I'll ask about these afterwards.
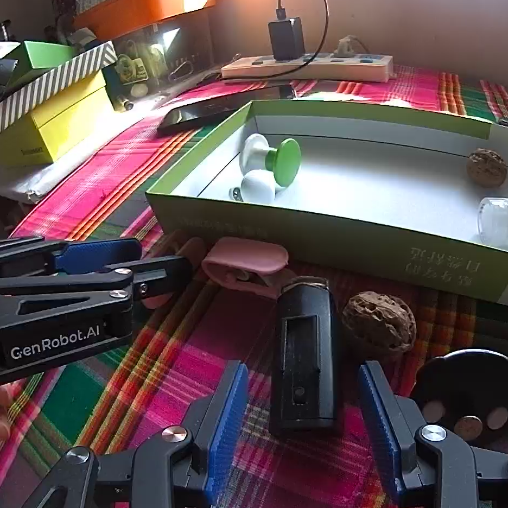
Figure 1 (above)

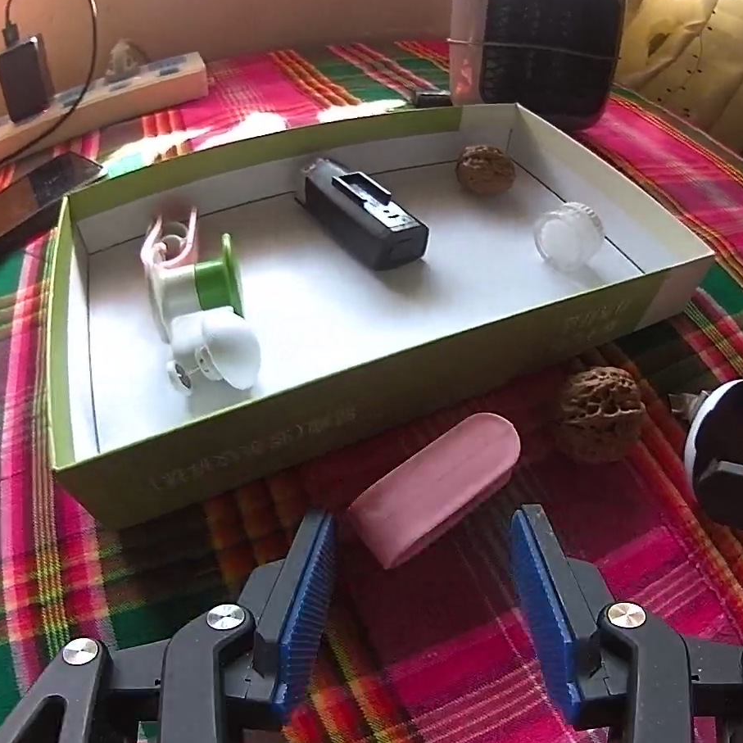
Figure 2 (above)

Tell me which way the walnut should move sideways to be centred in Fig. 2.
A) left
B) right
A
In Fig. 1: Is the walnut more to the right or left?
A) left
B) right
B
